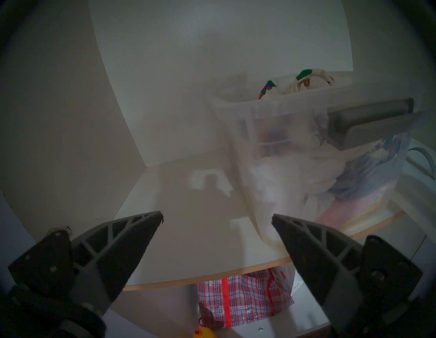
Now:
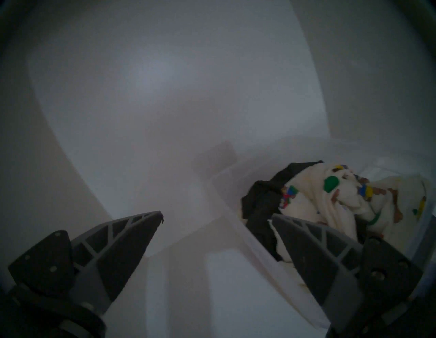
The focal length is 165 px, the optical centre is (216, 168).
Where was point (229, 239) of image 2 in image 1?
[218, 160]
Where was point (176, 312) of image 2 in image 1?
[149, 200]
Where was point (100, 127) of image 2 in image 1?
[130, 34]
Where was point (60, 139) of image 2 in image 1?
[96, 41]
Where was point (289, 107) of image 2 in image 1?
[314, 55]
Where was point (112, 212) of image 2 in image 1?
[124, 112]
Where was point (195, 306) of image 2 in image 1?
[166, 197]
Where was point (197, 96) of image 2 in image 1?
[221, 21]
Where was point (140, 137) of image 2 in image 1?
[161, 48]
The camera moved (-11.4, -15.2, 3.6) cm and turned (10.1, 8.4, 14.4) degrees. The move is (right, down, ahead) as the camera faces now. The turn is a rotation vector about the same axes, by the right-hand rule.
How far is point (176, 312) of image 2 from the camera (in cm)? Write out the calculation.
In image 1: (149, 200)
Lens distortion: too large to triangulate
Depth ≈ 37.3 cm
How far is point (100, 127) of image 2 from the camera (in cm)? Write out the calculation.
In image 1: (130, 34)
Lens distortion: too large to triangulate
Depth ≈ 44.8 cm
